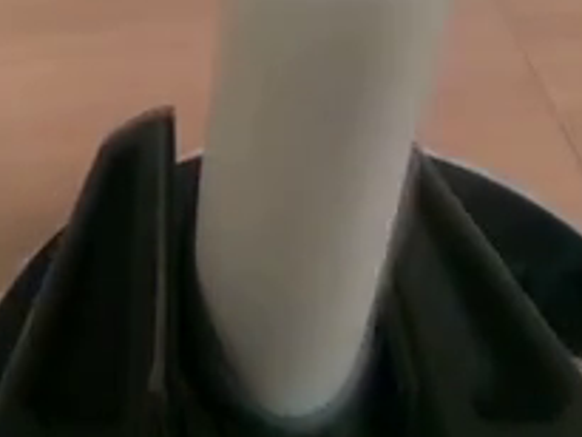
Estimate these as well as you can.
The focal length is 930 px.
What's the depth of the spot at (103, 43) in this frame? A rough figure will do. 523 millimeters.
Find the distance between the spot at (529, 26) and the camera. A rough figure will do. 566 millimeters.
Depth reading at the spot at (55, 120)? A rough figure will do. 480 millimeters.
What's the distance from my viewpoint to the spot at (489, 151)? A rough figure will do. 494 millimeters.
